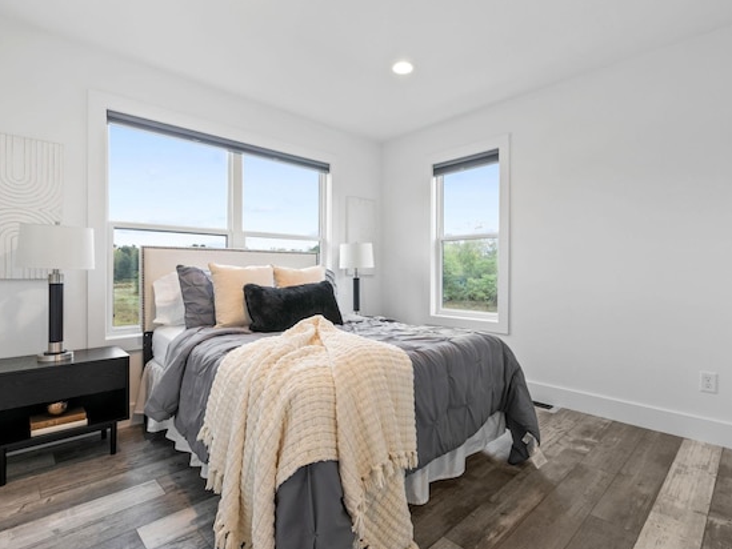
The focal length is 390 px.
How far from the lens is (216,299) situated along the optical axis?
2.64 metres

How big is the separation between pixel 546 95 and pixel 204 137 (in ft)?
9.14

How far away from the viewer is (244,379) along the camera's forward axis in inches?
59.0

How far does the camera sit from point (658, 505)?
1703 mm

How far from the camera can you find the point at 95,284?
2.74 metres

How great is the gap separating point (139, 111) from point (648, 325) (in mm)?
3901

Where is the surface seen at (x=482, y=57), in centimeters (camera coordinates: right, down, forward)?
(82, -152, 272)

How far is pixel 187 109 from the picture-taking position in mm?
3151

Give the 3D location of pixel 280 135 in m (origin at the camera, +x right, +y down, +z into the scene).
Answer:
(-0.78, -1.28, 3.68)

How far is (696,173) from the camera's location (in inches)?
94.4

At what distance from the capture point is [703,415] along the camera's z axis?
2.38 meters

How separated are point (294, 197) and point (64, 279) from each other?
198 centimetres

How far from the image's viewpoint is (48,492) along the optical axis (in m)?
1.99

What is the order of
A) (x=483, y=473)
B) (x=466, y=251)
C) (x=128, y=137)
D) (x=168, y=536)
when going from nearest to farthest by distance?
(x=168, y=536) < (x=483, y=473) < (x=128, y=137) < (x=466, y=251)

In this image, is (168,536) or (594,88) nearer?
(168,536)

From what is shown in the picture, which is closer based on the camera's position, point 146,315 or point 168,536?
point 168,536

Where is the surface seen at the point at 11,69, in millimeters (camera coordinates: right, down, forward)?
(-2114, -1224, 2495)

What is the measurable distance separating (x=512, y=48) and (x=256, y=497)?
9.58 feet

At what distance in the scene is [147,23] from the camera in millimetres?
2466

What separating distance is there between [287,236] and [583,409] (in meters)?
2.95

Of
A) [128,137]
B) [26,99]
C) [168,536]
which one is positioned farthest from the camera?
[128,137]

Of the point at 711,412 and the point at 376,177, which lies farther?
the point at 376,177

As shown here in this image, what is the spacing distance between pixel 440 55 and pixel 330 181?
174 centimetres
